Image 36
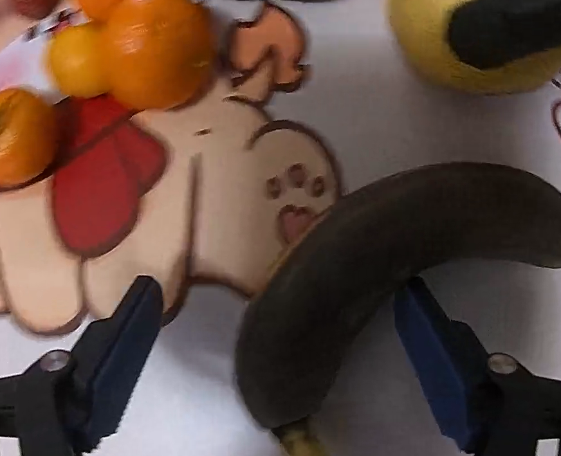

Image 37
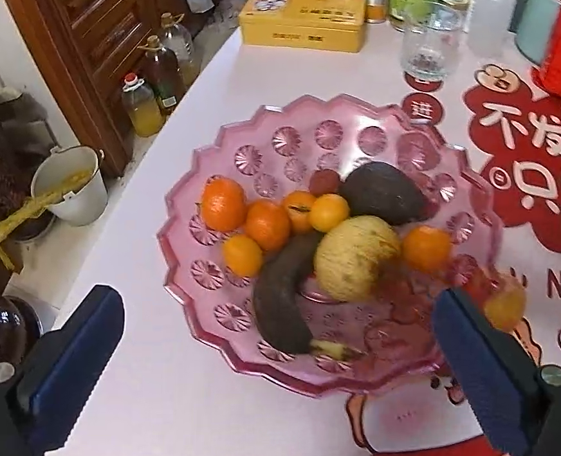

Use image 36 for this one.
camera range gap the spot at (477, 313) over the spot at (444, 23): 3.5 cm
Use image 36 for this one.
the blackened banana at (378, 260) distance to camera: 10.7 cm
